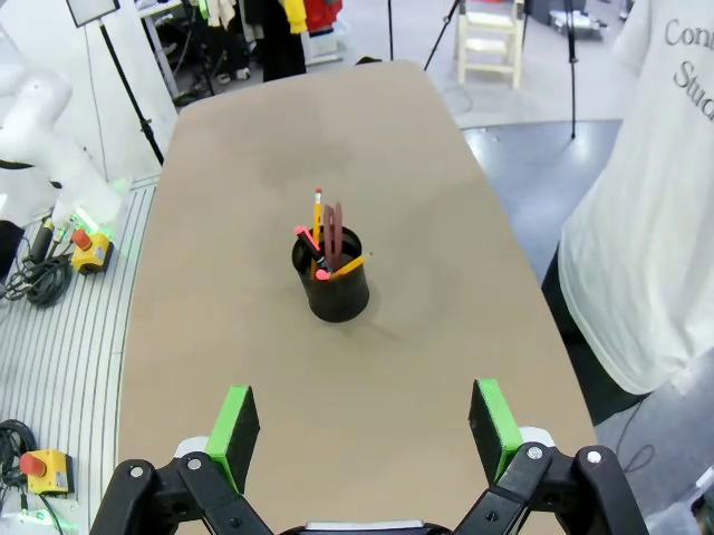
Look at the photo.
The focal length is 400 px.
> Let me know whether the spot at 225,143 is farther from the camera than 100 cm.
no
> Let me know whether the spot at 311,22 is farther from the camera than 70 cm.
yes
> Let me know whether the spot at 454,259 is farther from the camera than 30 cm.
yes
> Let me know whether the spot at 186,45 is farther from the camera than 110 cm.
yes
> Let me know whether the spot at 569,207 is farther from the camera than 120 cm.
yes
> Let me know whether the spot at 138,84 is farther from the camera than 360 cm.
no
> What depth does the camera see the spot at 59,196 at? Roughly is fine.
It's about 77 cm away.
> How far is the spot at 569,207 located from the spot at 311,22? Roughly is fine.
Somewhere around 155 cm.
